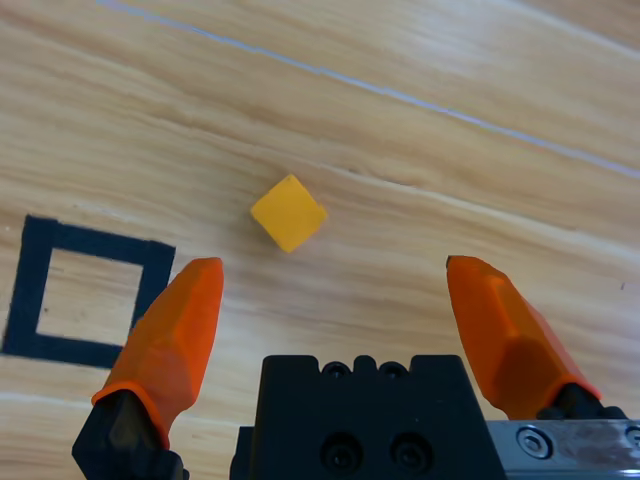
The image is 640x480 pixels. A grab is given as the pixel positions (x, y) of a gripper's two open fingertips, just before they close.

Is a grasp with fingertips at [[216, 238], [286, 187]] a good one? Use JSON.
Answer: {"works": false, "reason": "finger_hits_object"}

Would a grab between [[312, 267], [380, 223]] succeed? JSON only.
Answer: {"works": false, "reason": "misses"}

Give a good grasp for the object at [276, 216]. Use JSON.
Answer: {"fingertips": [[255, 239], [315, 186]]}

